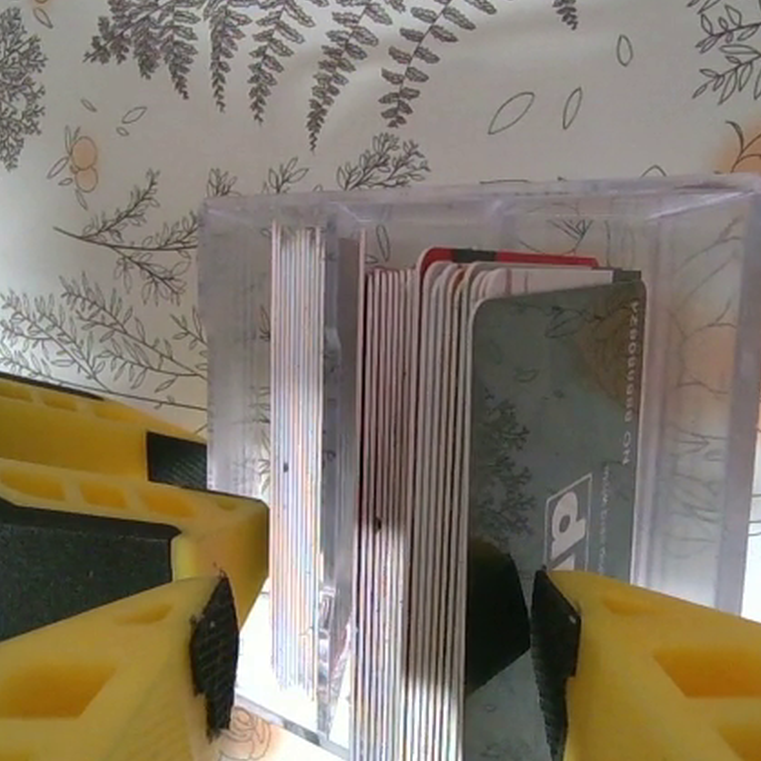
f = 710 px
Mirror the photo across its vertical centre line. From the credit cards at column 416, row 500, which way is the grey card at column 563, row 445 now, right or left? left
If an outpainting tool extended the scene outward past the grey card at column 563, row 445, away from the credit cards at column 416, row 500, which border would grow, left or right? right
